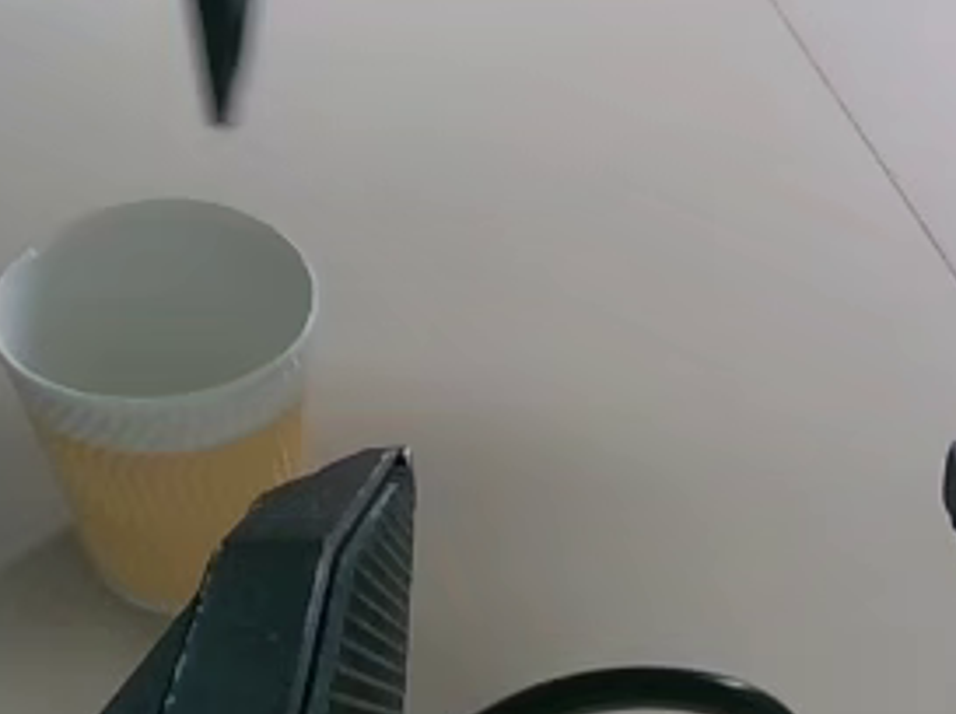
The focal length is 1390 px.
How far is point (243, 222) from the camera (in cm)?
33.4
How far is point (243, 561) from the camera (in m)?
0.078
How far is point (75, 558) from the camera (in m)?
0.361
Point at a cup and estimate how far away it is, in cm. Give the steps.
Position in the image: (152, 330)
Edge pixels: (46, 451), (308, 335)
Size in the image = sqrt((308 - 46)^2 + (451 - 335)^2) = 287 px
Real size ≈ 6.6 cm
Depth = focal length * real size / size in the image = 1390 * 6.6 / 287 = 32.0 cm
